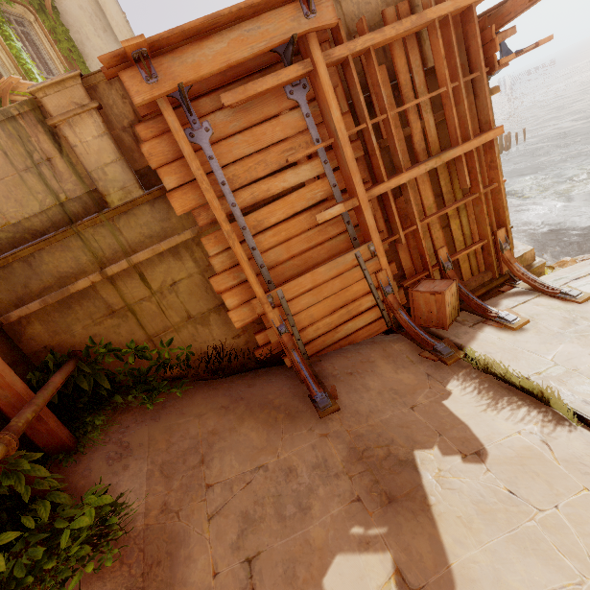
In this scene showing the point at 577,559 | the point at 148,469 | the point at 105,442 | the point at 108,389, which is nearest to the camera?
the point at 577,559

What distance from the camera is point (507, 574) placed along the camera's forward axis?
2072 mm

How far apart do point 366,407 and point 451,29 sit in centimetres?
543

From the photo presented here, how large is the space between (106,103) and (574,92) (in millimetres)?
71457

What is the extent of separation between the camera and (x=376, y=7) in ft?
14.9

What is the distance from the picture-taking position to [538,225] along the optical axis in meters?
13.9

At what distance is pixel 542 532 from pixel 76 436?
4.98 m

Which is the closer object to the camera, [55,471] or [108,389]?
[55,471]

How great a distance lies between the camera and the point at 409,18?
13.9ft

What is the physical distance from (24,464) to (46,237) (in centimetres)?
270

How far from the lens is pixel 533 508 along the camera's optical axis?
2368mm

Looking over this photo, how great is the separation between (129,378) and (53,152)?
3.26 meters

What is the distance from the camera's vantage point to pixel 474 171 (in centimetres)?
522

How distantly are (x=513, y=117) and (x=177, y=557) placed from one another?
70.3m

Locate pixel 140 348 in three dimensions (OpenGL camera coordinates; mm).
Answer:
(-2378, -833, -4711)

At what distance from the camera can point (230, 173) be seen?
433 cm

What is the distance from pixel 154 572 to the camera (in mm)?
2731

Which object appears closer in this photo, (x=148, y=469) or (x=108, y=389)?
(x=148, y=469)

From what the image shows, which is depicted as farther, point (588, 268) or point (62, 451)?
point (588, 268)

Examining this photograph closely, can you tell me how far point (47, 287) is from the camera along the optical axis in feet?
13.8

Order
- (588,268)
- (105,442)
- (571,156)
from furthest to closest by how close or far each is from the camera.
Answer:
(571,156)
(588,268)
(105,442)

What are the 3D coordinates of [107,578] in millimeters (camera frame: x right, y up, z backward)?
(-1687, -2557, -2728)

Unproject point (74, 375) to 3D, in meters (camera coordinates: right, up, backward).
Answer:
(-3.11, -1.14, -4.31)
